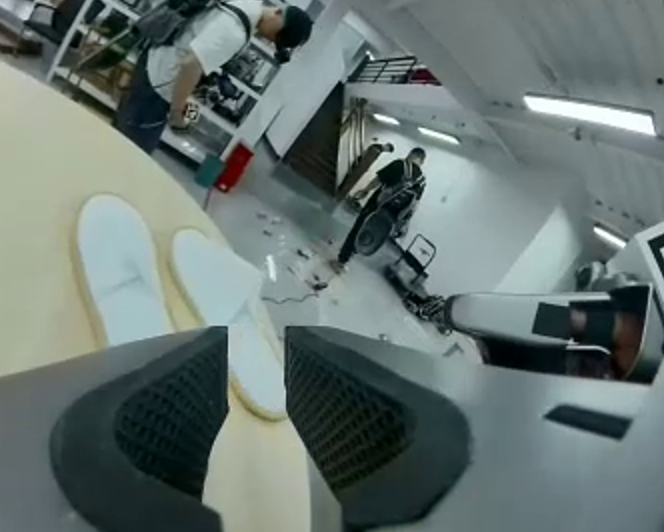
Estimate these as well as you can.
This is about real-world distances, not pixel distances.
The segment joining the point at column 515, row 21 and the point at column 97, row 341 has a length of 3.30 m.
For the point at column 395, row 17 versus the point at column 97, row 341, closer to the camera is the point at column 97, row 341.
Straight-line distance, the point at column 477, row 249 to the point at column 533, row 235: 0.84 m.
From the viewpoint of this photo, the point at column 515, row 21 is 1.97 m away.
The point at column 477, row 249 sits 4.64 m from the camera.
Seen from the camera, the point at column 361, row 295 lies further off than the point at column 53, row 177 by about 3.04 m.
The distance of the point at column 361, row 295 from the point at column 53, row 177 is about 3.13 m.
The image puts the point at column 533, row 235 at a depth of 4.05 m.
